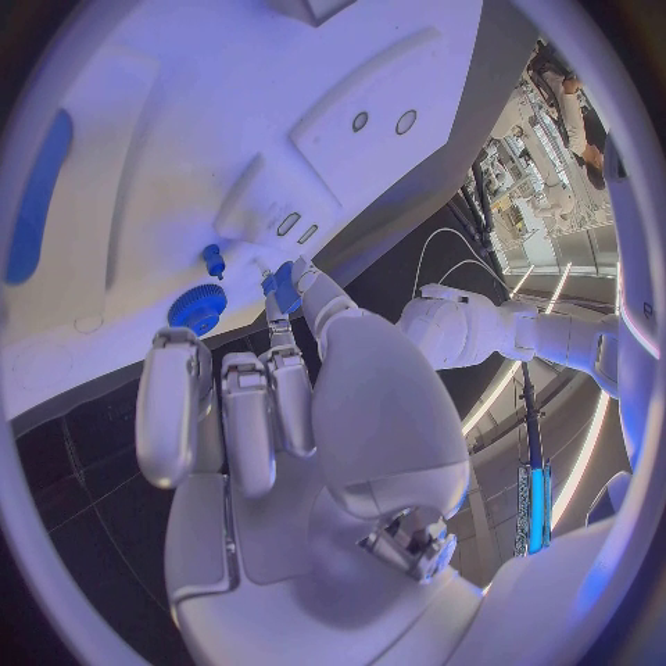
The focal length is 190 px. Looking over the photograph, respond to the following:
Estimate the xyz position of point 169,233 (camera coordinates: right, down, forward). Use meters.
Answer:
(-0.091, -0.046, 0.080)

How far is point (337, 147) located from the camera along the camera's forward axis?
10.2 cm

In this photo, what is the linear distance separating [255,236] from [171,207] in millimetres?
69

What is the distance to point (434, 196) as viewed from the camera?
0.345m

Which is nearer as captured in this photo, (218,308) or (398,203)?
(218,308)

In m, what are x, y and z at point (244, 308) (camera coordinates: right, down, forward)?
(-0.118, -0.028, 0.254)

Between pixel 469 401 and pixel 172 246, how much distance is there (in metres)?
1.525

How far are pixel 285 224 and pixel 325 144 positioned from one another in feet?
0.205

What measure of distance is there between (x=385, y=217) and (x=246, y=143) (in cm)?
27.6

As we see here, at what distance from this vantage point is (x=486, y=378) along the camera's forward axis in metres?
1.042

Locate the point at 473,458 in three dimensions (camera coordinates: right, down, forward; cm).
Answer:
(217.7, 149.4, 202.0)

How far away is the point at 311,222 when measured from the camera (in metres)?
0.166

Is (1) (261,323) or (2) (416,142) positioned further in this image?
(1) (261,323)

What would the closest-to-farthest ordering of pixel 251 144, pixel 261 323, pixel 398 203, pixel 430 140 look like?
pixel 251 144, pixel 430 140, pixel 398 203, pixel 261 323

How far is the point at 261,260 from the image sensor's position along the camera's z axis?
0.583ft

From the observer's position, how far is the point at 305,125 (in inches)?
3.06

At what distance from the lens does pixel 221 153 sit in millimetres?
66

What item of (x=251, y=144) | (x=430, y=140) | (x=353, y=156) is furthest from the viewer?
(x=430, y=140)

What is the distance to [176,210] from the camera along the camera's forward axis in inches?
2.85

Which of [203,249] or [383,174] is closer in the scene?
[203,249]

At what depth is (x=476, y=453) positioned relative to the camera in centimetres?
204.4

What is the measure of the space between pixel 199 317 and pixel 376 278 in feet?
2.036
